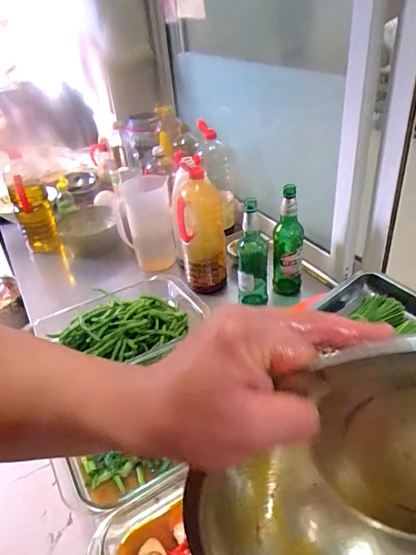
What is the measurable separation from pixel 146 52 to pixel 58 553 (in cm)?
187.1

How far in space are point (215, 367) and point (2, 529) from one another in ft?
5.41

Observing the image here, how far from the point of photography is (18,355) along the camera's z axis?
0.969 ft

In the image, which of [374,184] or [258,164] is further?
[258,164]

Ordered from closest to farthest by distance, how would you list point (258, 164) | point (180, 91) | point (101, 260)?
1. point (101, 260)
2. point (180, 91)
3. point (258, 164)

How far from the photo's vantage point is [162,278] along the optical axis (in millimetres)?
1040

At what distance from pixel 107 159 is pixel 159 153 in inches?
13.63

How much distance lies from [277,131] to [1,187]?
1002 mm

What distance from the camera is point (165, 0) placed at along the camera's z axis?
1278 millimetres

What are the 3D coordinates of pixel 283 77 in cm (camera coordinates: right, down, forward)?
(23.8, -63.3, 132.5)

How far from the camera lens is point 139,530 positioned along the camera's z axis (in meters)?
0.58

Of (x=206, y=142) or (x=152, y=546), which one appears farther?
(x=206, y=142)

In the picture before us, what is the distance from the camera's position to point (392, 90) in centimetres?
75.2

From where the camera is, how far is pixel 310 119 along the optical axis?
1.51 meters

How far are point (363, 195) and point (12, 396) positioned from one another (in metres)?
0.83

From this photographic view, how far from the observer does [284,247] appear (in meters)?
1.00

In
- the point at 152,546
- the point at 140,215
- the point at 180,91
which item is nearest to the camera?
the point at 152,546

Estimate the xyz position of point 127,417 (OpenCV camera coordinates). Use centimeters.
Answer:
(-4.5, 7.9, 23.7)

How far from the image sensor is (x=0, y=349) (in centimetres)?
30.5

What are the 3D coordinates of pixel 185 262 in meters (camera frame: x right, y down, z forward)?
(-0.056, -0.039, 1.042)

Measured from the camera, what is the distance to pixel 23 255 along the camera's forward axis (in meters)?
1.35

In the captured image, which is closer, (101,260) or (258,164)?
(101,260)

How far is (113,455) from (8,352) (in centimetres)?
45.0
